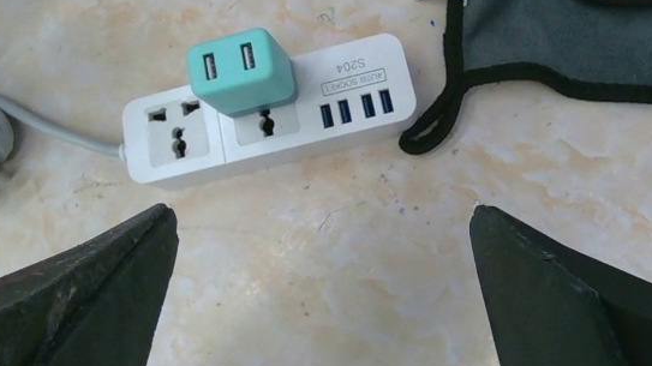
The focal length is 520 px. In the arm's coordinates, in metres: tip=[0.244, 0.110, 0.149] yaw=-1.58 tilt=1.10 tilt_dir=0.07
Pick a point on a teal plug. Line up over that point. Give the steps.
Teal plug: pixel (239, 64)
Where the gripper would land: (365, 240)
Offset right in the image ≈ -0.050 m
Offset up in the image ≈ 0.073 m
Image right, in the arm's axes = (cos(yaw), sin(yaw)) = (cos(-1.58), sin(-1.58)) = (-0.009, -1.000)
Image up, in the arm's axes = (-sin(yaw), cos(yaw)) = (1.000, -0.009)
Move = offset right × image right + offset up × image up = -0.050 × (-0.009, -1.000) + 0.073 × (1.000, -0.009) = (0.073, 0.049) m
Target = tip + move = (0.244, 0.110) + (0.073, 0.049) = (0.317, 0.159) m
Distance to move = √(0.073² + 0.049²) = 0.088 m
Lined up before moving (within 0.02 m)? 0.088 ≥ 0.02, so no
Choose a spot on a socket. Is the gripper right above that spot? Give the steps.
Socket: pixel (352, 108)
Where the gripper would land: (365, 240)
Offset right in the image ≈ -0.005 m
Offset up in the image ≈ 0.065 m
Image right, in the arm's axes = (cos(yaw), sin(yaw)) = (cos(-1.58), sin(-1.58)) = (-0.009, -1.000)
Image up, in the arm's axes = (-sin(yaw), cos(yaw)) = (1.000, -0.009)
Move = offset right × image right + offset up × image up = -0.005 × (-0.009, -1.000) + 0.065 × (1.000, -0.009) = (0.065, 0.004) m
Target = tip + move = (0.244, 0.110) + (0.065, 0.004) = (0.309, 0.114) m
Distance to move = √(0.065² + 0.004²) = 0.065 m
Lined up (within 0.02 m)? 0.065 ≥ 0.02, so no
